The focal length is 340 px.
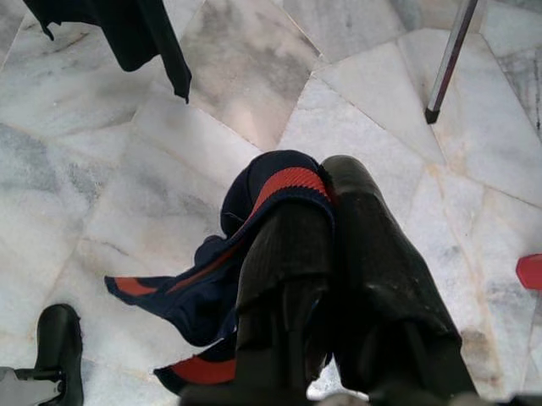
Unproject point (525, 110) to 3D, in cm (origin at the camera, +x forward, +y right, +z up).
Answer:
(83.4, 61.8, 22.0)

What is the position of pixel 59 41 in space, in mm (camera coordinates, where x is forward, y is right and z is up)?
(760, -475, 354)

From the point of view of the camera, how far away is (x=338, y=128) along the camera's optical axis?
77.3 cm

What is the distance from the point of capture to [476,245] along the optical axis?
74.4 centimetres

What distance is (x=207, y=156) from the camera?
2.376ft

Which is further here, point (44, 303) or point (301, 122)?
point (301, 122)

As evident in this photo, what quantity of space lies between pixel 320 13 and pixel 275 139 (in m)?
0.360

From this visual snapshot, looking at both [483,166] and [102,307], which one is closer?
[102,307]

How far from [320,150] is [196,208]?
0.294m

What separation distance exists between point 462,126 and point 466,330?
1.500ft

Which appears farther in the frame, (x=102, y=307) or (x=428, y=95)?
(x=428, y=95)

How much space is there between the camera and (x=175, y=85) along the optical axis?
1.882 feet

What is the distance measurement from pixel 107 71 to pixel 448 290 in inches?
34.39

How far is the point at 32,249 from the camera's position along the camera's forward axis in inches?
25.63

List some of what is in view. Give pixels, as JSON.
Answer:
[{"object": "dark navy-and-red garment", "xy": [246, 245]}]

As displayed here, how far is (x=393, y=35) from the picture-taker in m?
0.849

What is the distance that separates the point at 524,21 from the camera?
896 millimetres

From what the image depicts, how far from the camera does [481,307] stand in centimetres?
71.5
